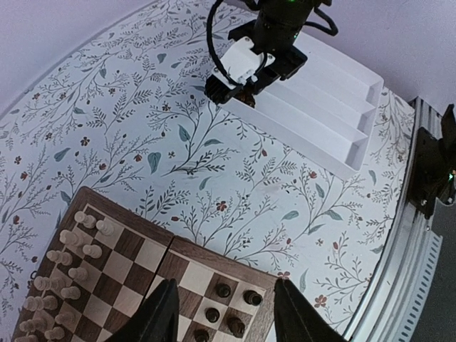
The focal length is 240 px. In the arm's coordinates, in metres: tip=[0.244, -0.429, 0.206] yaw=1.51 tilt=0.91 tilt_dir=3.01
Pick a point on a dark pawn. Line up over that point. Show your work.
Dark pawn: at (212, 315)
Spot straight below the gripper: (212, 283)
Offset right in the image ≈ 0.000 m
Offset up in the image ≈ -0.036 m
Image right, in the arm's axes = (cos(yaw), sin(yaw)) = (cos(1.51), sin(1.51)) = (0.061, 0.998)
Image up, in the arm's axes = (-sin(yaw), cos(yaw)) = (-0.998, 0.061)
Move = offset right × image right + offset up × image up = 0.000 × (0.061, 0.998) + (-0.036) × (-0.998, 0.061) = (0.036, -0.002) m
Goal = tip + move = (0.244, -0.429) + (0.036, -0.002) = (0.280, -0.431) m
Distance to move = √(0.036² + (-0.002)²) = 0.036 m
Lined up before the move (within 0.02 m)? 0.036 ≥ 0.02, so no
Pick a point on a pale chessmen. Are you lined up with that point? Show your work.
Pale chessmen: at (94, 251)
Spot straight below the gripper: (212, 283)
Offset right in the image ≈ -0.137 m
Offset up in the image ≈ 0.025 m
Image right, in the arm's axes = (cos(yaw), sin(yaw)) = (cos(1.51), sin(1.51)) = (0.061, 0.998)
Image up, in the arm's axes = (-sin(yaw), cos(yaw)) = (-0.998, 0.061)
Move = offset right × image right + offset up × image up = -0.137 × (0.061, 0.998) + 0.025 × (-0.998, 0.061) = (-0.033, -0.135) m
Goal = tip + move = (0.244, -0.429) + (-0.033, -0.135) = (0.211, -0.564) m
Distance to move = √((-0.033)² + (-0.135)²) = 0.139 m
Lined up (within 0.02 m)? 0.139 ≥ 0.02, so no
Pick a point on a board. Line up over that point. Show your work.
Board: at (116, 286)
Spot straight below the gripper: (212, 283)
Offset right in the image ≈ -0.110 m
Offset up in the image ≈ -0.013 m
Image right, in the arm's axes = (cos(yaw), sin(yaw)) = (cos(1.51), sin(1.51)) = (0.061, 0.998)
Image up, in the arm's axes = (-sin(yaw), cos(yaw)) = (-0.998, 0.061)
Move = offset right × image right + offset up × image up = -0.110 × (0.061, 0.998) + (-0.013) × (-0.998, 0.061) = (0.006, -0.111) m
Goal = tip + move = (0.244, -0.429) + (0.006, -0.111) = (0.250, -0.540) m
Distance to move = √(0.006² + (-0.111)²) = 0.111 m
Lined up before the move (within 0.02 m)? 0.111 ≥ 0.02, so no
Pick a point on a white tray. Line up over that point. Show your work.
White tray: at (320, 112)
Spot straight below the gripper: (212, 283)
Offset right in the image ≈ 0.173 m
Offset up in the image ≈ 0.255 m
Image right, in the arm's axes = (cos(yaw), sin(yaw)) = (cos(1.51), sin(1.51)) = (0.061, 0.998)
Image up, in the arm's axes = (-sin(yaw), cos(yaw)) = (-0.998, 0.061)
Move = offset right × image right + offset up × image up = 0.173 × (0.061, 0.998) + 0.255 × (-0.998, 0.061) = (-0.244, 0.188) m
Goal = tip + move = (0.244, -0.429) + (-0.244, 0.188) = (0.000, -0.241) m
Distance to move = √((-0.244)² + 0.188²) = 0.308 m
Lined up before the move (within 0.02 m)? 0.308 ≥ 0.02, so no
